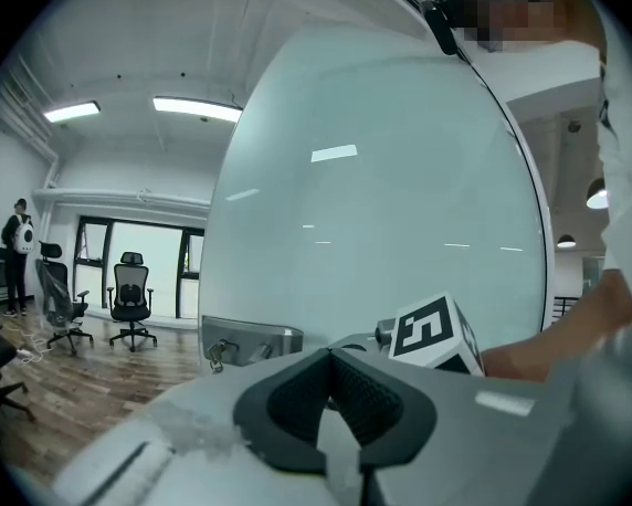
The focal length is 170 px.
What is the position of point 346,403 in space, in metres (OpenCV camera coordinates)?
(0.017, 0.086, 0.073)

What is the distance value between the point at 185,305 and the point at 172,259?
2.788 feet

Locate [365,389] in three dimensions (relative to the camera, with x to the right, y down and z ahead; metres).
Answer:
(0.023, 0.066, 0.064)

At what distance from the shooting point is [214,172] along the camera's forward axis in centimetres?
261.2

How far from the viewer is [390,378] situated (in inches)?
2.34

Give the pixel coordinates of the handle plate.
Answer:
(253, 337)

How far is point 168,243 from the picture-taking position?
7.954ft

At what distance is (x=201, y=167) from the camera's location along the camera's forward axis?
249.9 cm

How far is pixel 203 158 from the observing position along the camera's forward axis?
2.52m

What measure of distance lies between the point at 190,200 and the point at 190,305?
180.6 cm

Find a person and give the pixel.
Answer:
(14, 255)

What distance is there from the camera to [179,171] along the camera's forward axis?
2.31 meters

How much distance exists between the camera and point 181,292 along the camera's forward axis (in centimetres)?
247.9

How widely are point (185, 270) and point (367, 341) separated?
11.046 feet

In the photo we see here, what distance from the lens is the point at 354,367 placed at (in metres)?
0.07
